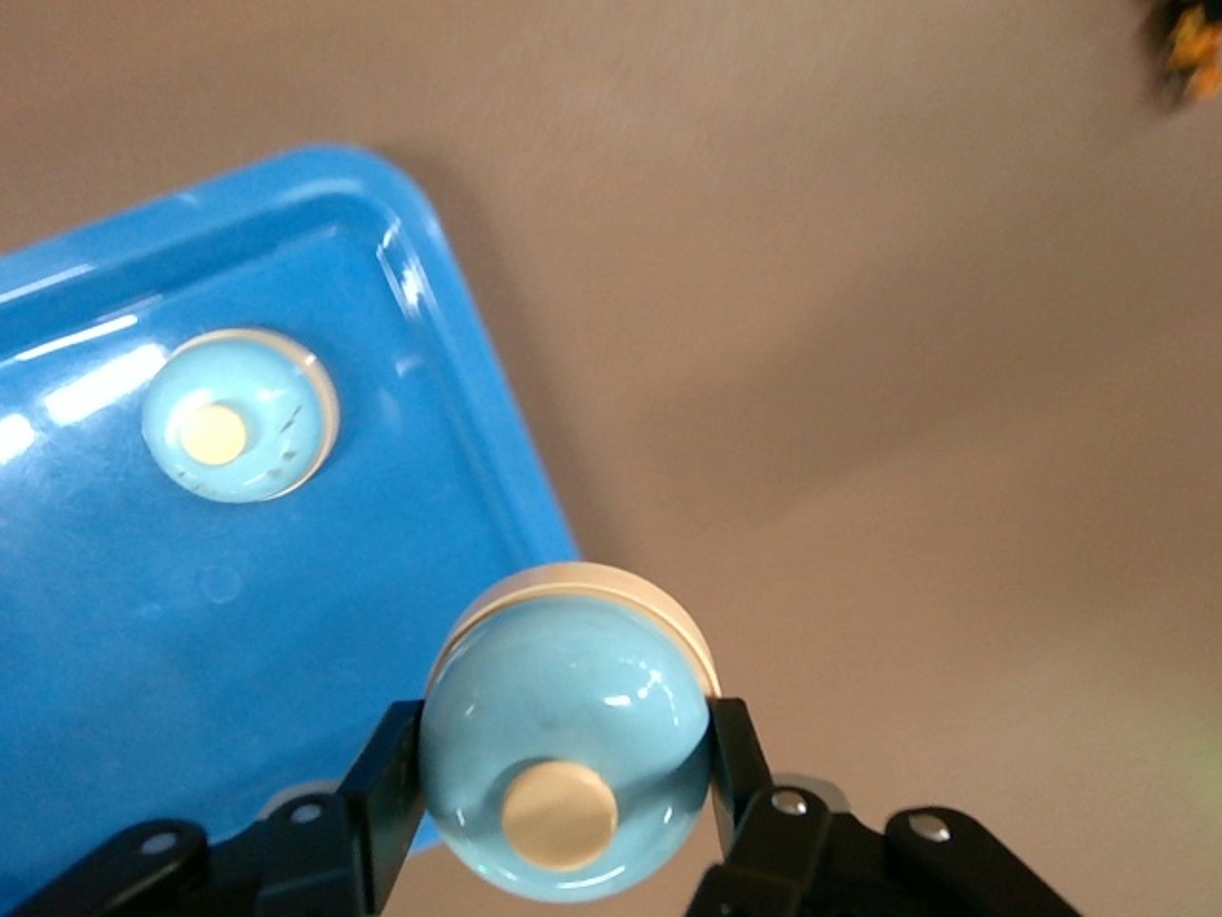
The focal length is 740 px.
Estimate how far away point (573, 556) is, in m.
0.284
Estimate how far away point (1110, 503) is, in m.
0.357
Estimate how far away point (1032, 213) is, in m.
0.316
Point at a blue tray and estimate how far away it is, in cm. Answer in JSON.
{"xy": [136, 671], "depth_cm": 29.3}
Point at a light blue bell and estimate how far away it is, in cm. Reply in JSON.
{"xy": [569, 732], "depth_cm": 12.7}
